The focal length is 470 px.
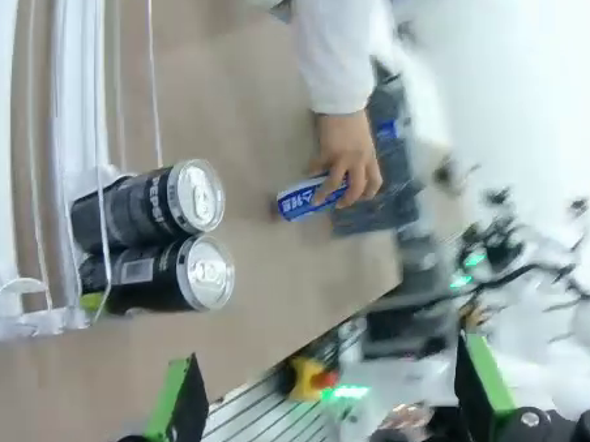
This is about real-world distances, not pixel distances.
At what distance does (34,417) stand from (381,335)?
307.6 centimetres

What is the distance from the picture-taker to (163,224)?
33.9 centimetres

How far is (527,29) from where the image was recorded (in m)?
3.41

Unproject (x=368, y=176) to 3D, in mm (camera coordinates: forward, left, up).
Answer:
(697, -110, 67)

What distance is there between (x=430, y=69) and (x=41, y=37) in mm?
3971

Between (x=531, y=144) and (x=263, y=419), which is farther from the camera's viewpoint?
(x=531, y=144)

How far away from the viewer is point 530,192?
348.5 cm

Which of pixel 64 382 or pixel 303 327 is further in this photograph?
pixel 303 327

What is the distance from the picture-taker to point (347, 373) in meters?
1.09

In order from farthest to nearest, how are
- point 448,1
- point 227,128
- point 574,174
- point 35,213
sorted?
point 448,1, point 574,174, point 227,128, point 35,213

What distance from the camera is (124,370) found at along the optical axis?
427mm

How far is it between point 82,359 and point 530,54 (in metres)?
4.00

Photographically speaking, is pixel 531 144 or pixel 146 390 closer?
pixel 146 390

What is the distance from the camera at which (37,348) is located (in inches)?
13.70

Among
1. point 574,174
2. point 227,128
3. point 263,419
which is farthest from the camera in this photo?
point 574,174

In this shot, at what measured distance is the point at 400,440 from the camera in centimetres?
357.2

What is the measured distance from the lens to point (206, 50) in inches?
25.21

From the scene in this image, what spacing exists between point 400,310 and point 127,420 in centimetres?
290.2

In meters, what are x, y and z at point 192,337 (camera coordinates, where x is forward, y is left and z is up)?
(0.525, 0.119, -0.133)

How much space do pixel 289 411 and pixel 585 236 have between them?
128.66 inches

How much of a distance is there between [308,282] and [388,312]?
2.53 m

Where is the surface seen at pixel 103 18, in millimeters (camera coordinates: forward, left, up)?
(468, 216, 226)

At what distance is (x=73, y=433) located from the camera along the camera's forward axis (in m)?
0.36
